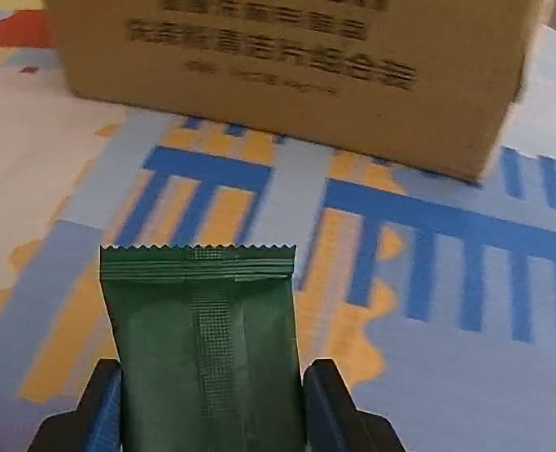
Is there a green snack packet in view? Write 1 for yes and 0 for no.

1

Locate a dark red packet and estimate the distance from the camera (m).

dark red packet not visible

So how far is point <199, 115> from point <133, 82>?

0.040 meters

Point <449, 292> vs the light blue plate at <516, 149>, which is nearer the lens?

not in view

